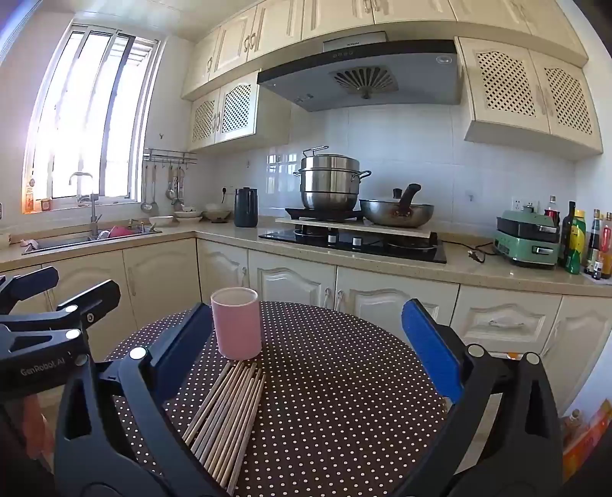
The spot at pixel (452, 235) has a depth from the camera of 104.5 cm.
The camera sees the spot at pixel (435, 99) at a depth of 94.1 cm.
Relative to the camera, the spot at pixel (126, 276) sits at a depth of 83.3 cm.
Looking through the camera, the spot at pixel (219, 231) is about 119.1 cm away.
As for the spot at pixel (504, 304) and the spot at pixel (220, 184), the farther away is the spot at pixel (220, 184).
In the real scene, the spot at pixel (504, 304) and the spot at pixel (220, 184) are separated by 202.2 cm, point to point.
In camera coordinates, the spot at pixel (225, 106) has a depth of 133.0 cm.
